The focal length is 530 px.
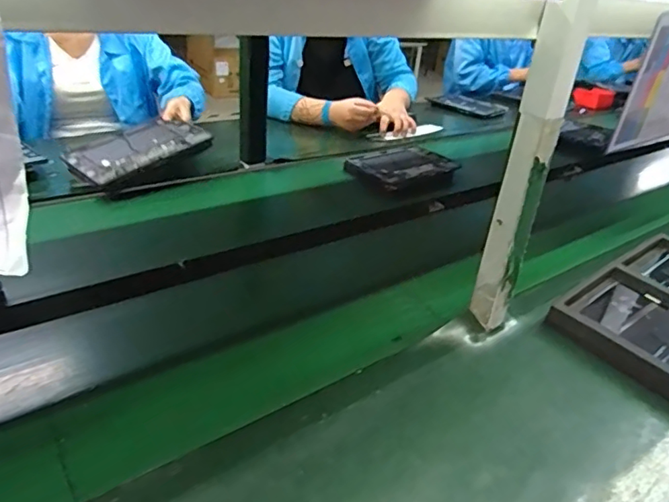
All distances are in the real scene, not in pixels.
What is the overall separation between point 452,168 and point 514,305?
0.512 meters

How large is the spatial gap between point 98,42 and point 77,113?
0.168m

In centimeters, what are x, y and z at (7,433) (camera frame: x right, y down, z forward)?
(-31.3, 17.6, 54.0)

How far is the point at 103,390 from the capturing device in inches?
23.68

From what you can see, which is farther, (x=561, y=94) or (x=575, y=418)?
(x=575, y=418)

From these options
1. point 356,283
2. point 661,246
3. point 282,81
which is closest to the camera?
point 356,283

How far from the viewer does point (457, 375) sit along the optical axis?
2.205ft

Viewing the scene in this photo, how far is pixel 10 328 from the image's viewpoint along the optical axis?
2.141ft

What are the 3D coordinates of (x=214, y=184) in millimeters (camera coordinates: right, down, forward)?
(-234, -132, 1060)

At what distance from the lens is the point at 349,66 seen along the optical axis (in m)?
1.593

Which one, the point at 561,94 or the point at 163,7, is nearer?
the point at 163,7

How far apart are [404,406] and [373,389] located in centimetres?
4.2

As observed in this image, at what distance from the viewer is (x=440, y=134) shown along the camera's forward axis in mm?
1501

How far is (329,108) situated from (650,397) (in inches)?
39.43

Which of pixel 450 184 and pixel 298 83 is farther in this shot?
pixel 298 83

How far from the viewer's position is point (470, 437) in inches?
23.57

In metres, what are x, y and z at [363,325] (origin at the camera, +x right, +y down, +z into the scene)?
(0.042, 0.105, 0.748)

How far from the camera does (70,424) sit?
55.4 centimetres

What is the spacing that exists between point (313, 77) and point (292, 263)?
2.892 ft

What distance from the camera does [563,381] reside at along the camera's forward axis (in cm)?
69.1

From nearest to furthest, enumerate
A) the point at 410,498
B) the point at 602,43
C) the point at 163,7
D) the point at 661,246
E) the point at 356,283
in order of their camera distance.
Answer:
1. the point at 163,7
2. the point at 410,498
3. the point at 356,283
4. the point at 661,246
5. the point at 602,43

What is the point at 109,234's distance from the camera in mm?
856

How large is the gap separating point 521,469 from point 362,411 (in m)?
0.186
